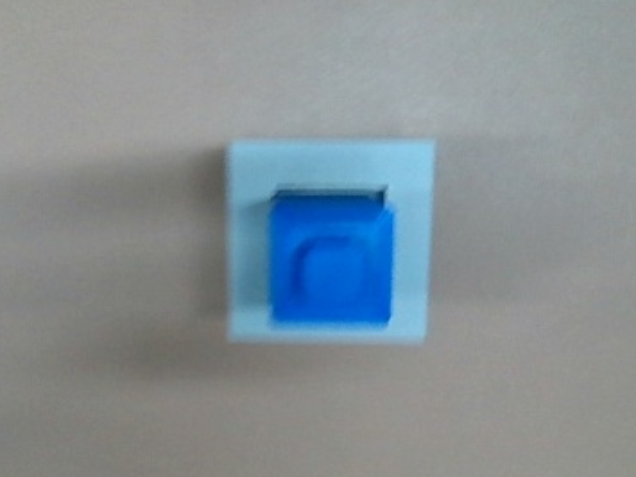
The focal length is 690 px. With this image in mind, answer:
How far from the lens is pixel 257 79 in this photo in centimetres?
38.2

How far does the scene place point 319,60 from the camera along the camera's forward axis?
0.382 meters

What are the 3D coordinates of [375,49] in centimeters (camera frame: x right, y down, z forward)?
(3.0, -10.1, 38.2)

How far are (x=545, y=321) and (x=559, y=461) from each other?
85mm

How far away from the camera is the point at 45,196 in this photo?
1.263ft

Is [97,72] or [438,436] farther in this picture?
[438,436]

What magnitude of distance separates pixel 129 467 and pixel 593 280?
291mm

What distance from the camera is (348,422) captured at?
0.405 m

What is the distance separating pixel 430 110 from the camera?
15.25 inches

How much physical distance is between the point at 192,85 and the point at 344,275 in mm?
168

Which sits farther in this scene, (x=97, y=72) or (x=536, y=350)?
(x=536, y=350)

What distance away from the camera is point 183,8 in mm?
376

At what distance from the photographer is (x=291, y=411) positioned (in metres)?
0.403

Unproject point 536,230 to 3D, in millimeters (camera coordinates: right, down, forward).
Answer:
(121, -4, 397)

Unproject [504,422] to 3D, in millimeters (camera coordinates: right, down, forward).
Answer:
(108, 108, 408)

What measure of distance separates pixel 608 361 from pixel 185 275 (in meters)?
0.248

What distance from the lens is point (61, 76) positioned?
1.239ft

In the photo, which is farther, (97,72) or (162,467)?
(162,467)

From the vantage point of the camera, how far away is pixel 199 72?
38.0 cm

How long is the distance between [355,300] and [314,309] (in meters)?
0.017

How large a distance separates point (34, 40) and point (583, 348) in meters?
0.354
